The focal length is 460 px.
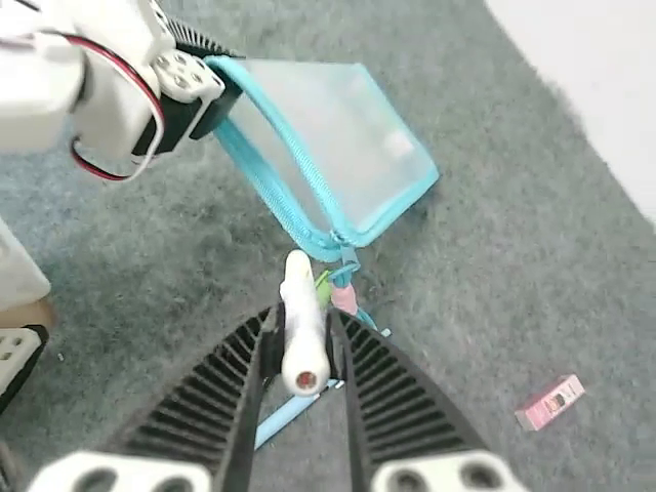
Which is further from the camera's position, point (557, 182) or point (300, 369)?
point (557, 182)

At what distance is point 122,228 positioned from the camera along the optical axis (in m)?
0.33

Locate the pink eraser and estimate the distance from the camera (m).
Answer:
(548, 403), 0.371 m

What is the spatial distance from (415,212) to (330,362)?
0.954 feet

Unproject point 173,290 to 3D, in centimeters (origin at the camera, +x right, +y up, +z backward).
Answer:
(-11.4, -3.1, -32.2)

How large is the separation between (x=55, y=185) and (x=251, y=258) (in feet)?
0.47

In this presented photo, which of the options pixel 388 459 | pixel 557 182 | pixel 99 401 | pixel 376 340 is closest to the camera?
pixel 388 459

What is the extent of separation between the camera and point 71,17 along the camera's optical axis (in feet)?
0.53

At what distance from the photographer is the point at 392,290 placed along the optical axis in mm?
369

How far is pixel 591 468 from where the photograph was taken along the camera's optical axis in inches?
14.52

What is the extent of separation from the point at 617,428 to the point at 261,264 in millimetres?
325

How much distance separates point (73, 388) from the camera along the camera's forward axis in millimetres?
287

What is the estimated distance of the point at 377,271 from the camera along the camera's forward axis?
1.215 feet

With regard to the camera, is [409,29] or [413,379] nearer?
[413,379]

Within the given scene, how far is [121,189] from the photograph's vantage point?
1.094ft

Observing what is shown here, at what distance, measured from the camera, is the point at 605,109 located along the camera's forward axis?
0.46 metres

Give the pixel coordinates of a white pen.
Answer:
(298, 282)

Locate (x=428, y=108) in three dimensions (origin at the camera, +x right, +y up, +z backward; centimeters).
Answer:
(8.6, 13.1, -43.9)

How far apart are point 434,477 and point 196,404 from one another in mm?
47
